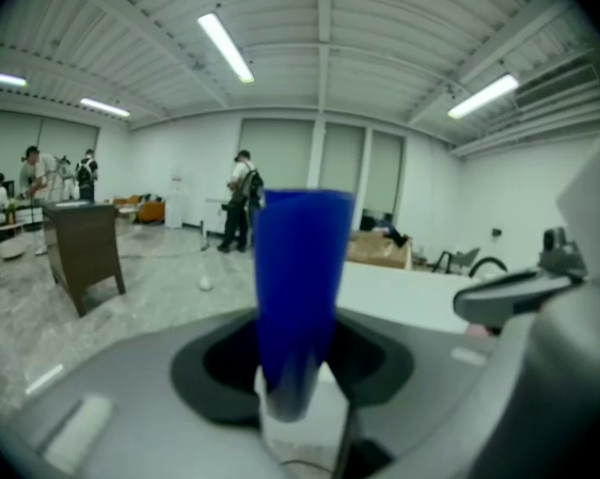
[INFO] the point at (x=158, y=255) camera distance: 1.646 meters.
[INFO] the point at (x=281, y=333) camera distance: 0.065 meters.
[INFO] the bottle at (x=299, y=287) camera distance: 0.059 meters.
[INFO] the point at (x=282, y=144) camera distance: 2.859 meters.
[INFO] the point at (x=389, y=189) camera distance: 2.910 meters.
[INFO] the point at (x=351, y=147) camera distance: 2.784 meters.
